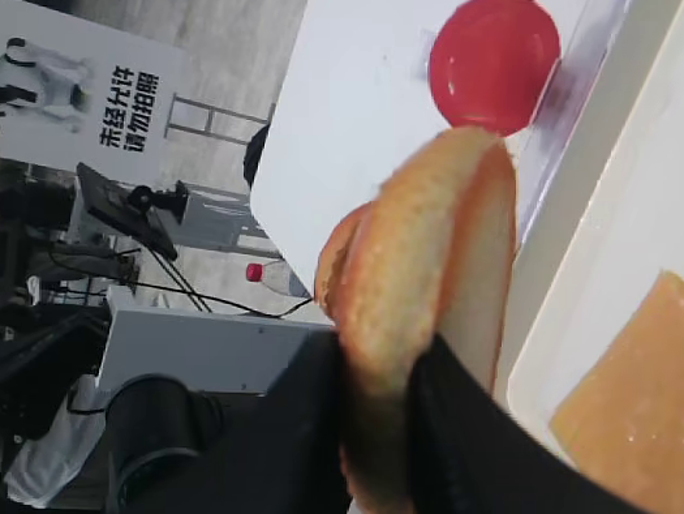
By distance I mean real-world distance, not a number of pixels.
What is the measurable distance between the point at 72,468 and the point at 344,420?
1.21 meters

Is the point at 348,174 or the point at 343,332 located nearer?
the point at 343,332

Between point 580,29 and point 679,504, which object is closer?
point 679,504

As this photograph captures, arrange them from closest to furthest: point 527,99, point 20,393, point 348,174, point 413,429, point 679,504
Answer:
point 413,429 → point 679,504 → point 527,99 → point 20,393 → point 348,174

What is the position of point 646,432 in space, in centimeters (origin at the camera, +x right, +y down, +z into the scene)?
(10.6, 6.1, 22.0)

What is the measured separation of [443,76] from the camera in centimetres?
32.9

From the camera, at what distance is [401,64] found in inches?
20.29

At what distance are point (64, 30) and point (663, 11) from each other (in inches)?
101.79

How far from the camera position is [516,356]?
35.7 cm

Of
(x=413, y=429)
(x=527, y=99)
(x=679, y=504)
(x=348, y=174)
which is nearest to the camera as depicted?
(x=413, y=429)

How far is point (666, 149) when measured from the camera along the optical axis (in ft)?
0.97

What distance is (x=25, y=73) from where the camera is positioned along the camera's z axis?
2.46m

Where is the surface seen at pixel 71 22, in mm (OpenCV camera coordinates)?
(-1024, -888, 2469)

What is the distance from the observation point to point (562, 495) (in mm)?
66

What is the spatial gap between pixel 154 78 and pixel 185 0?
2268 millimetres

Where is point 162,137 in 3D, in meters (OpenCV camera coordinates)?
(-0.753, -0.502, 2.713)

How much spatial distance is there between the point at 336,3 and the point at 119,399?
0.42 meters

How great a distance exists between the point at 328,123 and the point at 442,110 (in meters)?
0.29

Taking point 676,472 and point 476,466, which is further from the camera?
point 676,472

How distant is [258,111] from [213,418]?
2.77 metres

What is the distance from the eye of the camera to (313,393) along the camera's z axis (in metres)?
0.09

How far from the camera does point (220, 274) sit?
3370 mm

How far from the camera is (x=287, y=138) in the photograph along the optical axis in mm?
691
